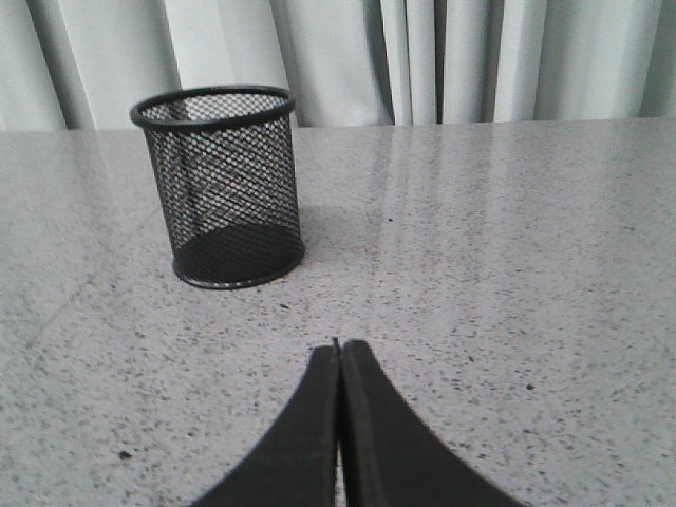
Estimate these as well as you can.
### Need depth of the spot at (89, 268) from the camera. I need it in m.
Around 0.325 m

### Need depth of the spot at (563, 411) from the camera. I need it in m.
Around 0.204 m

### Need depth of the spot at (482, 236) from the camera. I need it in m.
Around 0.338 m

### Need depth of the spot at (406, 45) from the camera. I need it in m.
Around 0.561 m

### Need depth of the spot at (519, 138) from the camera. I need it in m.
Around 0.520 m

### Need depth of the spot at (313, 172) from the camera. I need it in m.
Around 0.463 m

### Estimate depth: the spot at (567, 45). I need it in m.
Around 0.565 m

